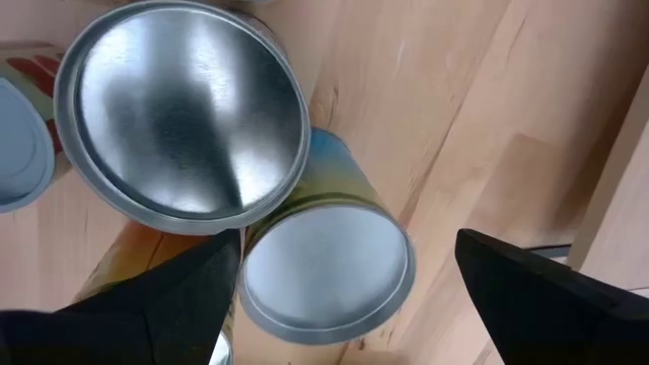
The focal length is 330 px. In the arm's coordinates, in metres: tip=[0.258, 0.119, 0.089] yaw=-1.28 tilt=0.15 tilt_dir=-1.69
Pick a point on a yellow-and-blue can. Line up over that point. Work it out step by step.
Yellow-and-blue can: at (325, 269)
Going straight down, the gripper lands at: (353, 240)
Error right in the picture ≈ -0.009 m
Error up in the picture ≈ -0.009 m
Picture right, in the arm's axes = (cos(yaw), sin(yaw)) = (cos(-1.28), sin(-1.28)) = (0.287, -0.958)
Picture up, in the arm's axes = (-sin(yaw), cos(yaw)) = (0.958, 0.287)
Move = error right · picture right + error up · picture up = -0.009 · (0.287, -0.958) + (-0.009) · (0.958, 0.287) = (-0.011, 0.006) m
Goal = tip + move = (0.258, 0.119) + (-0.011, 0.006) = (0.247, 0.125) m
Length of the move = √((-0.011)² + 0.006²) = 0.013 m
Lined up to begin with (within 0.02 m)? 0.013 < 0.02, so yes
